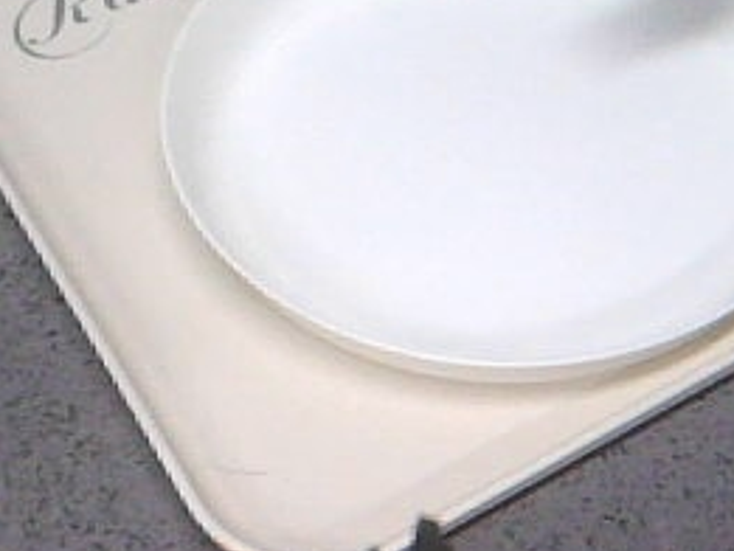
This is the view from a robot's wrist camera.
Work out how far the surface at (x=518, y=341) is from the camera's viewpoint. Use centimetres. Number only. 34.1
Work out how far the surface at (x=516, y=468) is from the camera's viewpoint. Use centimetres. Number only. 32.2
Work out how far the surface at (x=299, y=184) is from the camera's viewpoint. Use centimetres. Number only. 37.7
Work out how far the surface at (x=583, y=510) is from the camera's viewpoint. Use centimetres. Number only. 31.8
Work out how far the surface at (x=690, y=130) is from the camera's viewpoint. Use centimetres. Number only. 38.5
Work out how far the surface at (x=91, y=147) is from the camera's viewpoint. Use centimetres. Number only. 39.4
